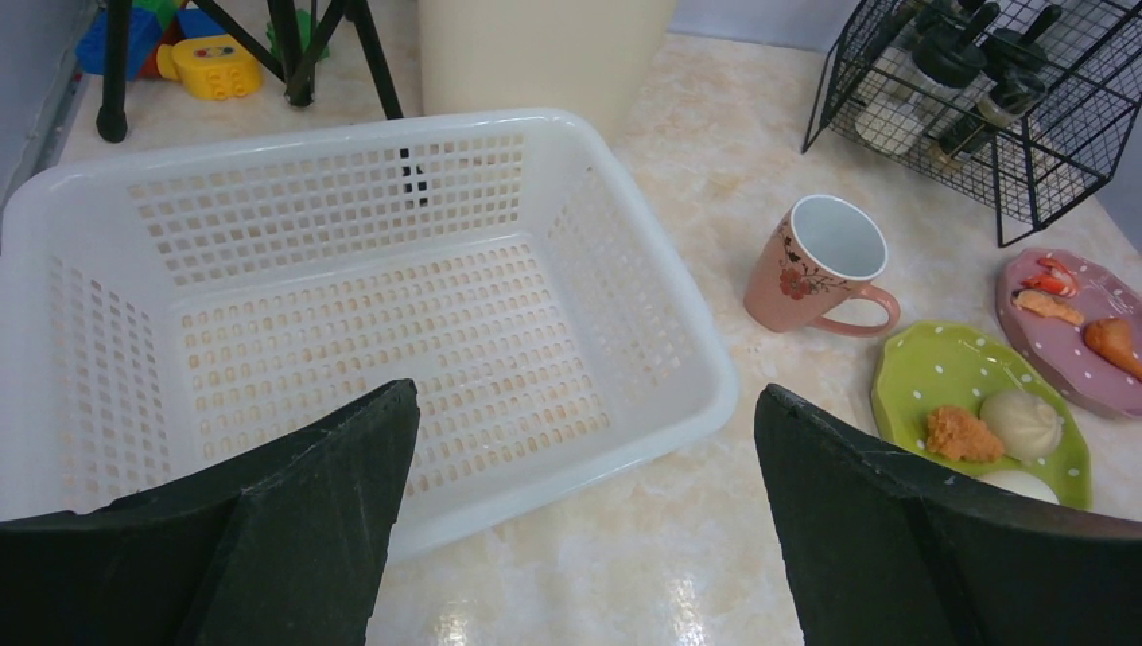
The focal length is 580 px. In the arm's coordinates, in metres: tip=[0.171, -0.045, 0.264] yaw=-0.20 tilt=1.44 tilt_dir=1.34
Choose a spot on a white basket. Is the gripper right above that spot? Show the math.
White basket: pixel (251, 276)
Spot straight below the gripper: (491, 571)
Offset right in the picture ≈ -0.183 m
Offset up in the picture ≈ 0.180 m
Picture right, in the arm's axes = (cos(yaw), sin(yaw)) = (cos(-0.20), sin(-0.20)) = (0.980, -0.199)
Picture up, in the arm's axes = (-sin(yaw), cos(yaw)) = (0.199, 0.980)
Move = offset right × picture right + offset up × picture up = -0.183 × (0.980, -0.199) + 0.180 × (0.199, 0.980) = (-0.144, 0.213) m
Target = tip + move = (0.171, -0.045) + (-0.144, 0.213) = (0.027, 0.168) m
Distance to move = √((-0.144)² + 0.213²) = 0.257 m
Lined up (within 0.02 m)? 0.257 ≥ 0.02, so no
